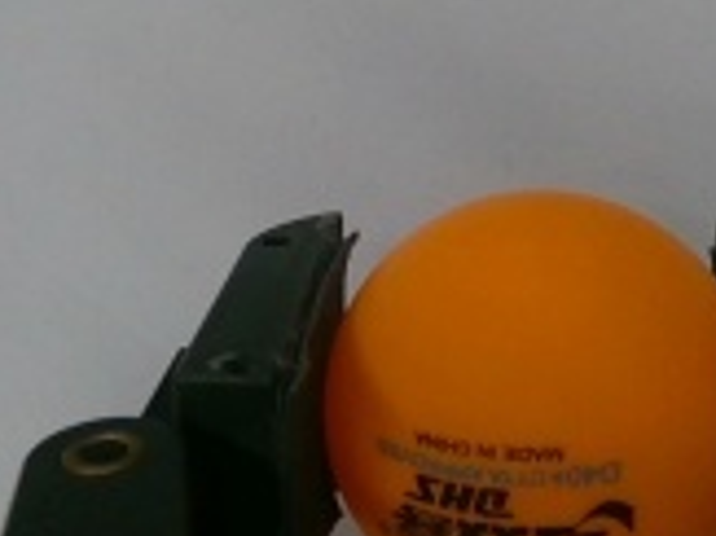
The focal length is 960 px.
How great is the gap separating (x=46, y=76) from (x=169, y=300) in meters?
0.047

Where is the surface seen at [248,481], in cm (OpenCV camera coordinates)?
(-0.8, 1.5, 7.1)

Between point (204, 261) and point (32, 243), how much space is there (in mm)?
25

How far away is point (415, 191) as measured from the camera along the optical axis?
0.130 m

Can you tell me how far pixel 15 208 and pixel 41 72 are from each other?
0.082 ft

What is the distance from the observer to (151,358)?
0.123 meters

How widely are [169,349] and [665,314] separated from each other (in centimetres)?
7.3

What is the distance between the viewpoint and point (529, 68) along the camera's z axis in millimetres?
137

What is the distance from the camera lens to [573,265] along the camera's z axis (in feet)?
0.220

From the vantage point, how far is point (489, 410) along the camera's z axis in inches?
2.48

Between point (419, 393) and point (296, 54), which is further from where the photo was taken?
point (296, 54)

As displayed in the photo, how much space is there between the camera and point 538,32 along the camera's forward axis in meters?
0.140

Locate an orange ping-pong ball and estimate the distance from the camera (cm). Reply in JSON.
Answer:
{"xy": [542, 410], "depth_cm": 6.2}

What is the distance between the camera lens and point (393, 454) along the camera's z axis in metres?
0.066

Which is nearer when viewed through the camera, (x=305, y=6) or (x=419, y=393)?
(x=419, y=393)

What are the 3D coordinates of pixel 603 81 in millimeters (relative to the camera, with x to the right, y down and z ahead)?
(36, -27, 134)

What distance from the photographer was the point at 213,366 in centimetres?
7.2
